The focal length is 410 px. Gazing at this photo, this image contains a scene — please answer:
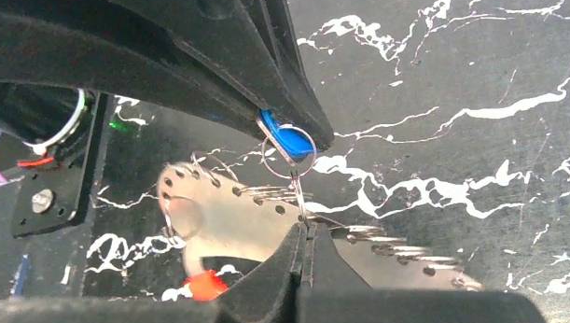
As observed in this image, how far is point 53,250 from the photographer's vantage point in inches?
12.49

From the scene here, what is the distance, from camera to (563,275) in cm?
16.0

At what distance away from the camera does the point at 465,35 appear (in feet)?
0.77

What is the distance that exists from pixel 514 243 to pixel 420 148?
6.9 centimetres

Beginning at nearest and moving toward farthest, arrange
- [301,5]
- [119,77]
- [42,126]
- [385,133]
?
[119,77]
[385,133]
[301,5]
[42,126]

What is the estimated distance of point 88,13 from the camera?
92 millimetres

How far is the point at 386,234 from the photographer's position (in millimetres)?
204

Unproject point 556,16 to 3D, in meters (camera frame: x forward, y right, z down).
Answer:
(0.214, 0.152, -0.081)

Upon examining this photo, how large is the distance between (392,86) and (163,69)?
0.17m

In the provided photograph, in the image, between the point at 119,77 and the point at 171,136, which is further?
the point at 171,136

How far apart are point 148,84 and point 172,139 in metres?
0.20

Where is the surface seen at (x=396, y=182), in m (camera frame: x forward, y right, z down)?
(0.214, 0.061, 0.011)

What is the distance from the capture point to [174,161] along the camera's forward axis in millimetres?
298

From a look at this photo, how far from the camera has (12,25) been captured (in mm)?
80

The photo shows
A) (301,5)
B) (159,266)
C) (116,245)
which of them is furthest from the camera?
(301,5)

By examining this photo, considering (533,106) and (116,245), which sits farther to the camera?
(116,245)

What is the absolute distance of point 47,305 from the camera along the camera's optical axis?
0.04 m

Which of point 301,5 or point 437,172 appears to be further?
point 301,5

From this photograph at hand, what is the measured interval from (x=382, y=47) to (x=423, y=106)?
0.06 metres

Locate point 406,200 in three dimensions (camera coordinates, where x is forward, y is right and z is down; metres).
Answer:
(0.208, 0.064, 0.020)

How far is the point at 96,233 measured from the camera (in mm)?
301

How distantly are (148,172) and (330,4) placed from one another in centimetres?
17.9

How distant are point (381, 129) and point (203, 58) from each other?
14.6 centimetres
